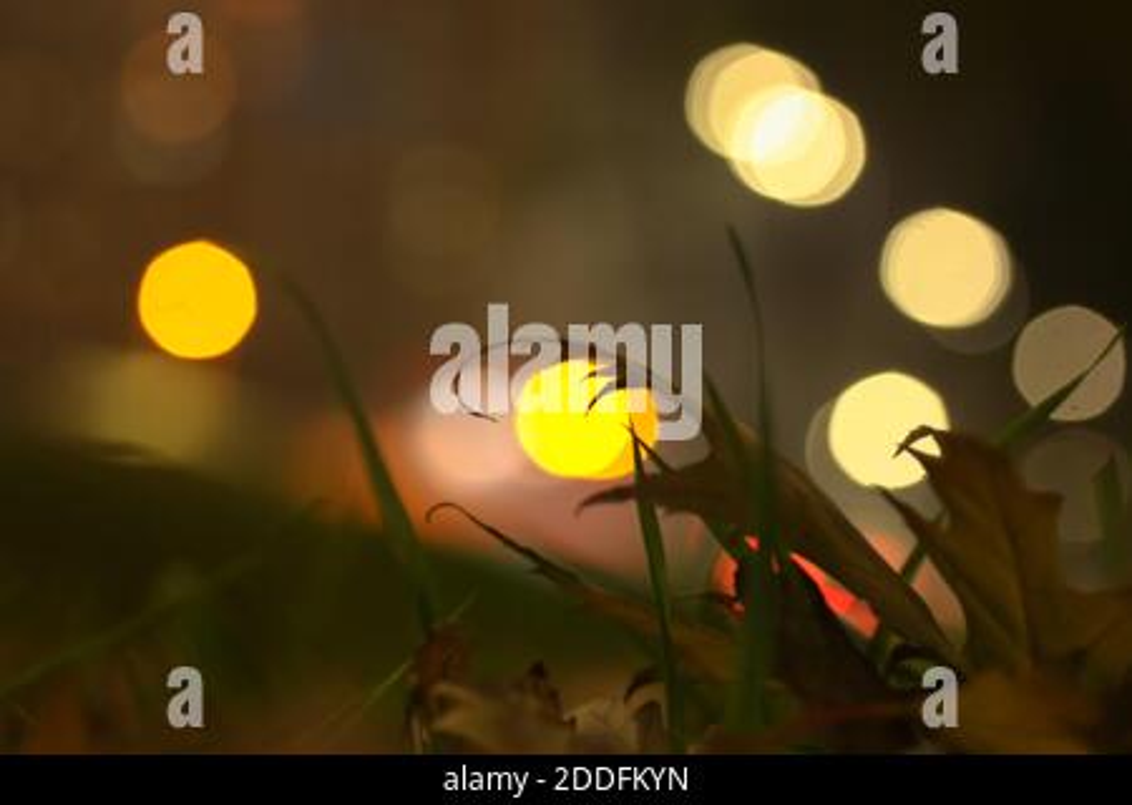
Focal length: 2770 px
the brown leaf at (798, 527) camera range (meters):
0.635
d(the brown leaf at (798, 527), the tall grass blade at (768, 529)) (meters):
0.037
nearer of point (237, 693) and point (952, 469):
point (952, 469)
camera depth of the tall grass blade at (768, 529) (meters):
0.598
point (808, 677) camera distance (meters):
0.624
